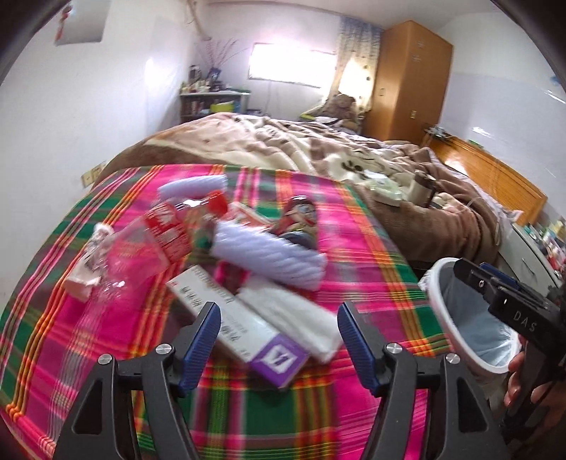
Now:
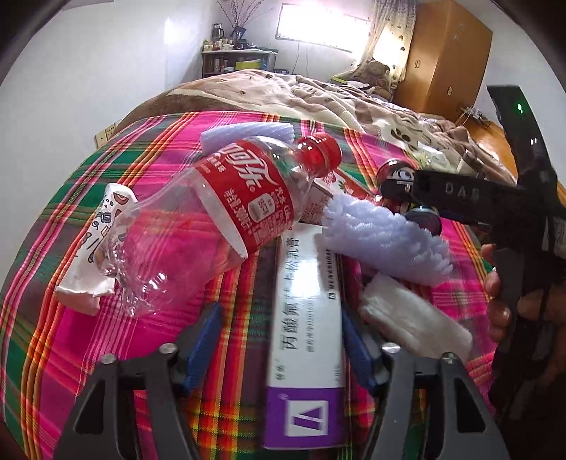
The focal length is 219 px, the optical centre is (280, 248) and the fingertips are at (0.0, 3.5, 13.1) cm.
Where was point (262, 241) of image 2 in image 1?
[174, 254]
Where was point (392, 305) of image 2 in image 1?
[257, 294]
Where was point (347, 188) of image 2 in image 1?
[244, 221]
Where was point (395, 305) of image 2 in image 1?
[259, 294]
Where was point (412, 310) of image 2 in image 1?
[275, 298]
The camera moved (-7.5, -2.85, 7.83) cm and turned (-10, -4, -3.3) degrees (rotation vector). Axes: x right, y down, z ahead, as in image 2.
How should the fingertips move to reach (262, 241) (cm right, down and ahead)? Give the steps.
Match in image 1: (174, 254)
Lens distortion: too large to triangulate
Estimated depth ≈ 11.2 cm
Right of the camera = (x - centre x) * depth / focal length = (262 - 280) * 11.2 / 219 = -0.9 cm
Down from the camera = (y - centre y) * depth / focal length = (241 - 248) * 11.2 / 219 = -0.4 cm
From the fingertips = (right, down, depth) - fingertips = (-0.9, -0.4, 11.2) - (0.0, 3.5, 13.1) = (-0.9, -3.9, -1.9) cm
Is that point where the fingertips would close? no
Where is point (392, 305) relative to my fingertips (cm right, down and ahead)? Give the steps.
Match in image 1: (257, 294)
Lens distortion: too large to triangulate
Estimated depth ≈ 11.5 cm
Right of the camera ≈ 6.7 cm
Down from the camera ≈ 3.3 cm
From the fingertips = (right, down, depth) - fingertips = (6.7, 3.3, 11.5) - (0.0, 3.5, 13.1) = (6.7, -0.2, -1.6) cm
Is that point where the fingertips would close? no
